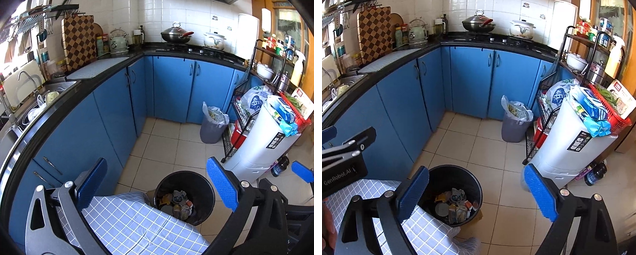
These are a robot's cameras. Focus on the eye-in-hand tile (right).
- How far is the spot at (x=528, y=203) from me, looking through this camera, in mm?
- Around 823 mm.
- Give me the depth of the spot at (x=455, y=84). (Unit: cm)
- Around 119.2 cm.
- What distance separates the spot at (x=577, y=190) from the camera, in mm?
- Around 839 mm.
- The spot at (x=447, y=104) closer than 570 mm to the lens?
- No.
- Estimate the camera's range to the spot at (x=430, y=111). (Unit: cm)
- Around 107.6 cm.
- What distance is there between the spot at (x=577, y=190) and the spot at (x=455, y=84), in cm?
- Around 151.9 cm.
